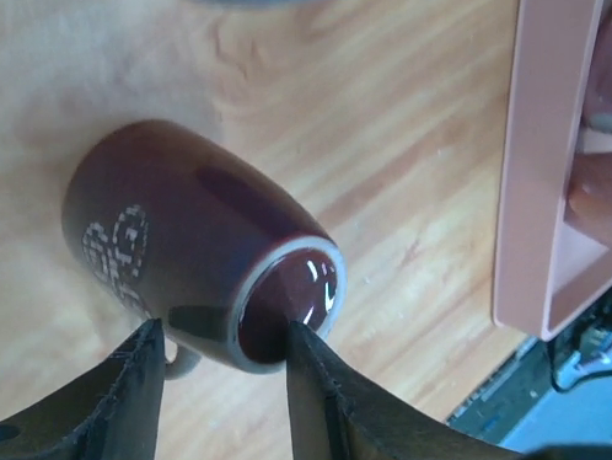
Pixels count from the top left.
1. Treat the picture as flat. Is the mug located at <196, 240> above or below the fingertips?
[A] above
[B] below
[A]
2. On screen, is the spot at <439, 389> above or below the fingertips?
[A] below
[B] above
[A]
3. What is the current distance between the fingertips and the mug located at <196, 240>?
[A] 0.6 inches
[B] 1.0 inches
[B]
